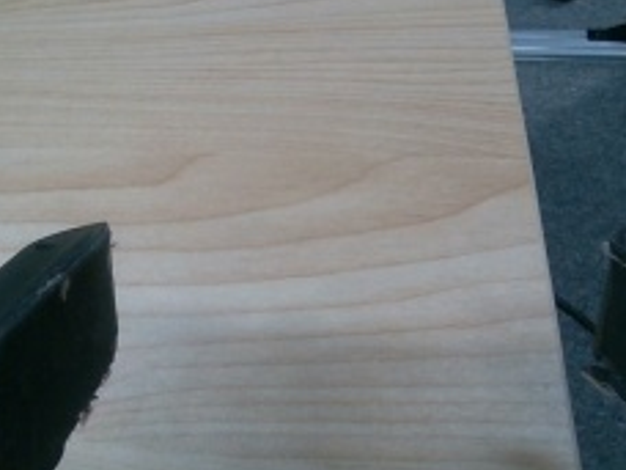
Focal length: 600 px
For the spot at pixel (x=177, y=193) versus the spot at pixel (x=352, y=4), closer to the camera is the spot at pixel (x=177, y=193).
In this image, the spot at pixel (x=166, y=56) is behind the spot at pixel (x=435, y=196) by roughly 4.9 centimeters.
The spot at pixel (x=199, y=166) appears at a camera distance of 17.8 centimeters.
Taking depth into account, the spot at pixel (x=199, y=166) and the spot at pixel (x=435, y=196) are 7.0 centimeters apart.
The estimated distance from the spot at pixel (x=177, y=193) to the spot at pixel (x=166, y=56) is 7.0 centimeters.
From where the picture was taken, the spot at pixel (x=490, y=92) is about 19.1 centimeters away.
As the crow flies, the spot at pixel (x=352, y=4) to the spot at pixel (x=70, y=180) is 12.4 centimeters.
